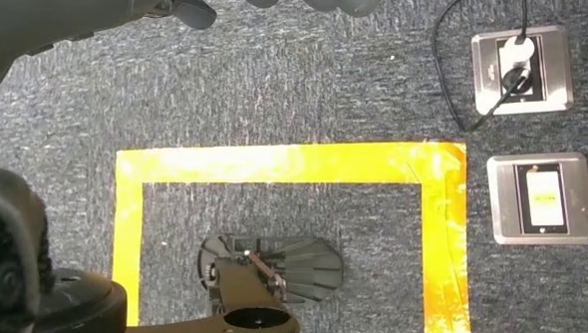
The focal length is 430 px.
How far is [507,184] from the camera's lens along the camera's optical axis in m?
0.619

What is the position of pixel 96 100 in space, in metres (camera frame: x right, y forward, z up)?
(-0.404, 0.845, 0.135)

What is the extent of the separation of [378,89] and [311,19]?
16.6 cm

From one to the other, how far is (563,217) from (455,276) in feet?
0.532

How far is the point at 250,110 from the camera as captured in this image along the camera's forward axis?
73.8 centimetres

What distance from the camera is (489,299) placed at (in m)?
0.623

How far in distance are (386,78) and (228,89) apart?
0.272 m

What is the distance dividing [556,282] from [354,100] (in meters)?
0.373

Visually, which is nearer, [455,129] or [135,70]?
[455,129]

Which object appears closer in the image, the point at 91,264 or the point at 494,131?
the point at 494,131

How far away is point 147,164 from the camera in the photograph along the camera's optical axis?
0.801 meters

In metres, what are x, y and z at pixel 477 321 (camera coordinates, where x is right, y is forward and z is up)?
(0.255, 0.627, -0.215)

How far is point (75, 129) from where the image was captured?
86.0cm

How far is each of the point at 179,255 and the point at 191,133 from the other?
0.221m

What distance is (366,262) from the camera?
672mm

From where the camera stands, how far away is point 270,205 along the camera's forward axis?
721mm

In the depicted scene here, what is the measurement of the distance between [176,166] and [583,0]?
0.683 metres

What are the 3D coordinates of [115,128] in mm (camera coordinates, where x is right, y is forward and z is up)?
(-354, 828, 76)

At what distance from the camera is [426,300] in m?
0.646

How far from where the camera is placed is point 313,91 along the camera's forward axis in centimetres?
70.5
